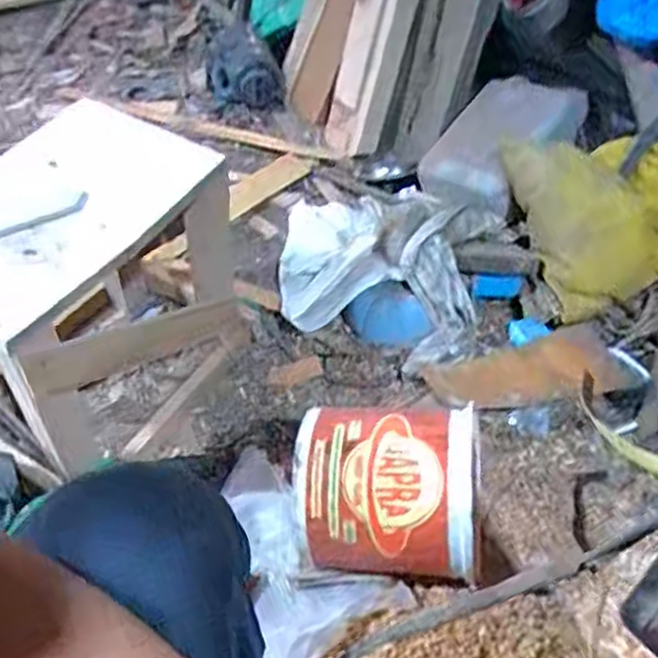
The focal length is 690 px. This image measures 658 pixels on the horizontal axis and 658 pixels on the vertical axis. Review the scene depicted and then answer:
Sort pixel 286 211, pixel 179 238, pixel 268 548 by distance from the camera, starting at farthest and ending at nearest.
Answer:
pixel 286 211 → pixel 179 238 → pixel 268 548

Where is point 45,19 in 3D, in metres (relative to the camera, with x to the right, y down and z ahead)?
(-0.947, -1.033, 2.258)

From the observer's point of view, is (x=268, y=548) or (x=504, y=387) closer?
(x=268, y=548)

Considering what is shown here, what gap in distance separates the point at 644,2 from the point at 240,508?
98.6 centimetres

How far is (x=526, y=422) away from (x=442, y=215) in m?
0.358

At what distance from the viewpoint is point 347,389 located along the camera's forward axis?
1048 mm

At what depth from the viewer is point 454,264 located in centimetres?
106.9

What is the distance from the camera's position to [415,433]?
2.415ft

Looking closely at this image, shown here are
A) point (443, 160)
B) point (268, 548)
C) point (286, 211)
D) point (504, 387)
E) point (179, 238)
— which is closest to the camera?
point (268, 548)

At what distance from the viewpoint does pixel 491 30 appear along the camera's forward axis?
4.473 feet

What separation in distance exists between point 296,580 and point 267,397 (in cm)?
32.8

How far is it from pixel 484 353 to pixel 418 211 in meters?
0.241

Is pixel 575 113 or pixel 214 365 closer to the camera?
pixel 214 365

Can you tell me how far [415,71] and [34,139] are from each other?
87.8cm

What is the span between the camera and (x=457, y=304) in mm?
1046

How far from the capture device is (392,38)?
1417mm

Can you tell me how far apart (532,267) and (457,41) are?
1.745 ft

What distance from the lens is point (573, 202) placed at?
3.700ft

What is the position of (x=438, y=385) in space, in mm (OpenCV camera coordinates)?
(159, 82, 1011)

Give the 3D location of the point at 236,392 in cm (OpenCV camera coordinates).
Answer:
(-14.1, 9.7, 104.8)

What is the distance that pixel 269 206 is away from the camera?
4.446 ft

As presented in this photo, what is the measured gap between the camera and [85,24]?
2.451 meters
